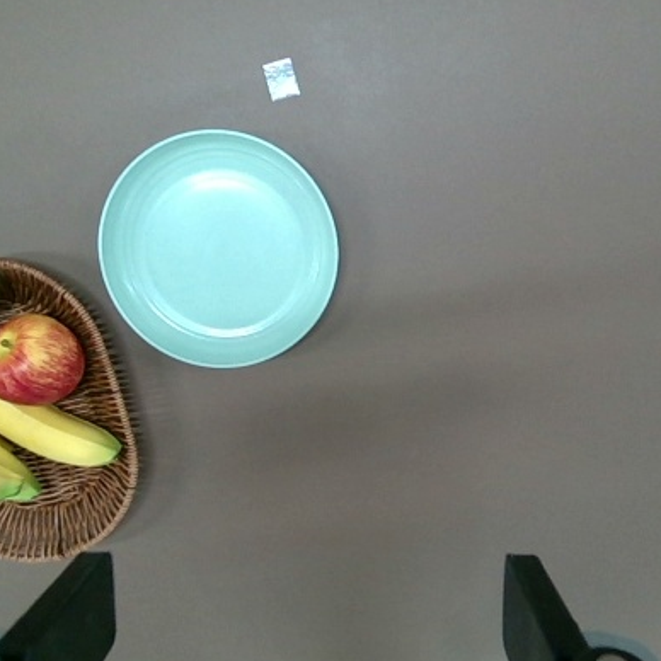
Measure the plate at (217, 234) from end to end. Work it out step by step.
True span ≈ 19.8 cm
Opposite edges: (99, 248), (338, 248)
Span in the image = 338 - 99 = 239 px
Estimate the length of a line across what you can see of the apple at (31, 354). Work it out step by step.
True span ≈ 7.2 cm
Opposite edges: (31, 314), (31, 404)
Span in the image = 404 - 314 = 90 px
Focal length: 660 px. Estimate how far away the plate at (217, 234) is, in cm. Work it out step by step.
Distance = focal length · true span / span in the image = 660 · 19.8 / 239 = 54.7 cm
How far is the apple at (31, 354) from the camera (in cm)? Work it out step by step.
Distance = focal length · true span / span in the image = 660 · 7.2 / 90 = 52.8 cm
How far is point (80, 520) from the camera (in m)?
0.601
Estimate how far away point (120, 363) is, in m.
0.591
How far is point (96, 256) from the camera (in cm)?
57.1
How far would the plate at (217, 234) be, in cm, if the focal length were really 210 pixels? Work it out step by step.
Distance = focal length · true span / span in the image = 210 · 19.8 / 239 = 17.4 cm
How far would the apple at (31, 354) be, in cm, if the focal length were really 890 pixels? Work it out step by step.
Distance = focal length · true span / span in the image = 890 · 7.2 / 90 = 71.2 cm
